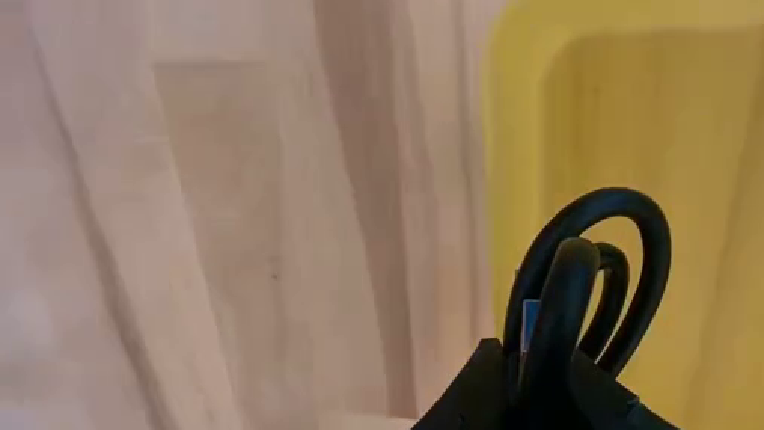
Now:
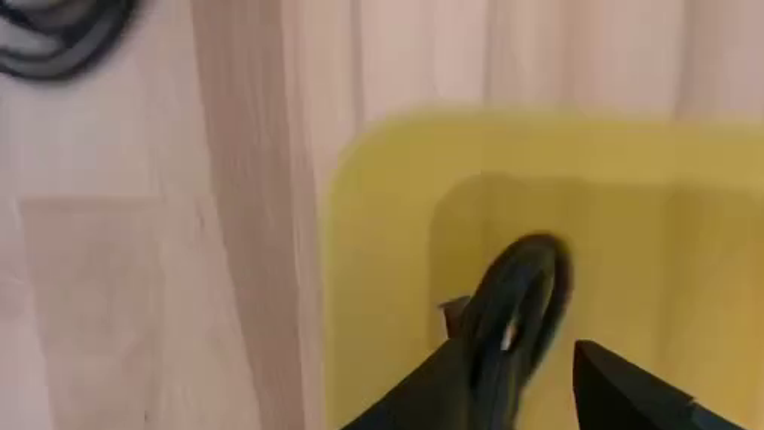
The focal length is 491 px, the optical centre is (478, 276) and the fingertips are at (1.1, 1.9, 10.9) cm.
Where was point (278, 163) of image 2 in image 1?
[379, 20]
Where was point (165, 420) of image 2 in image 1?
[289, 262]
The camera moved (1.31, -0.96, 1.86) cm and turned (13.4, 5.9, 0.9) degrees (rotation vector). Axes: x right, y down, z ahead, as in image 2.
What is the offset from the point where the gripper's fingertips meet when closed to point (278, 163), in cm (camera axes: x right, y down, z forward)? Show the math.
Same point in image 1: (379, 20)
Lens distortion: small
Corrected for the turn = (379, 20) rotated by (-13.4, -5.9, -0.9) degrees = (333, 150)
Shift in x = 333 - 278 = 55 px
Pixels from centre = 333 - 478 = -145 px
Depth = (focal length × move right - pixels from centre × move ahead) / shift = (491 × 1.31 - (-145) × 1.86) / 55 = (643.21 - (-269.7)) / 55 = 912.91 / 55 = 16.6 cm
Right of the camera = (x - centre x) × depth / focal length = (278 - 478) × 16.6 / 491 = -6.8 cm
Down from the camera = (y - centre y) × depth / focal length = (163 - 276) × 16.6 / 491 = -3.8 cm
From the fingertips = (right, down, depth) - fingertips = (-6.8, -3.8, 16.6) - (1.1, 1.9, 10.9) = (-7.9, -5.7, 5.7) cm
Is that point where the fingertips would close? no
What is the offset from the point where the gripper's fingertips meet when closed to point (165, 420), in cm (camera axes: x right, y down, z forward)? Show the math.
Same point in image 1: (289, 262)
Lens distortion: small
Corrected for the turn = (289, 262) rotated by (-13.4, -5.9, -0.9) degrees = (224, 384)
Shift in x = 224 - 165 = 59 px
Pixels from centre = 224 - 478 = -254 px
Depth = (focal length × move right - pixels from centre × move ahead) / shift = (491 × 1.31 - (-254) × 1.86) / 59 = (643.21 - (-472.44)) / 59 = 1115.65 / 59 = 18.9 cm
Right of the camera ≈ -12.2 cm
Down from the camera ≈ 5.6 cm
From the fingertips = (right, down, depth) - fingertips = (-12.2, 5.6, 18.9) - (1.1, 1.9, 10.9) = (-13.3, 3.7, 8.0) cm
Is that point where the fingertips would close? no
